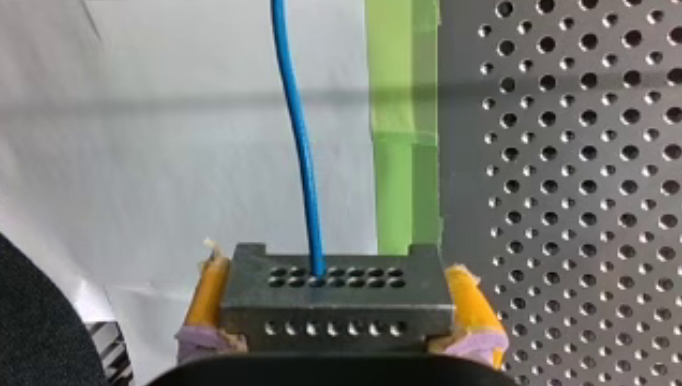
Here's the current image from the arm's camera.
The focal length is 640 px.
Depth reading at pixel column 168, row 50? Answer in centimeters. That's 41.9 cm.
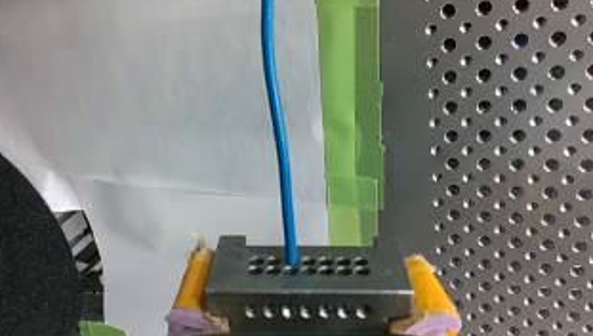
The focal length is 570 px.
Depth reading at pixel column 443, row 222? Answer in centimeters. That's 40.7 cm.
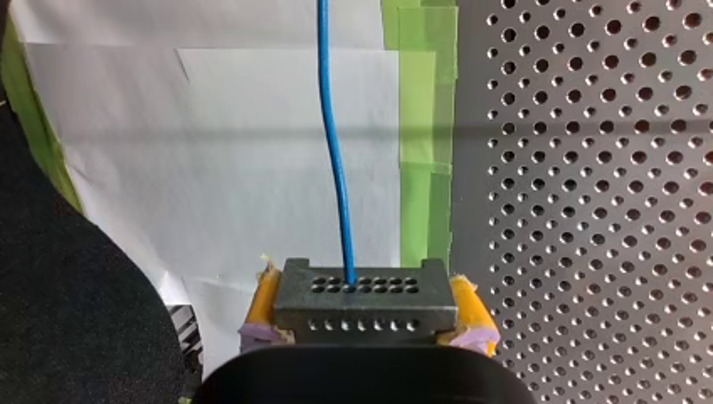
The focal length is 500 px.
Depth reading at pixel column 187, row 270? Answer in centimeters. That's 56.2 cm.
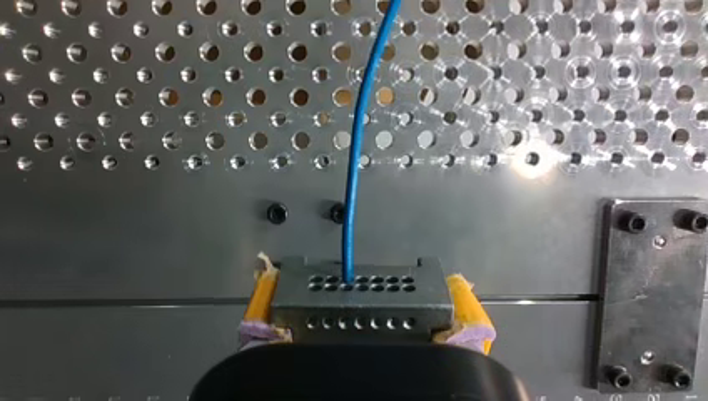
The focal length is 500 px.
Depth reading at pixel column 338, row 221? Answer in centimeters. That's 24.1 cm.
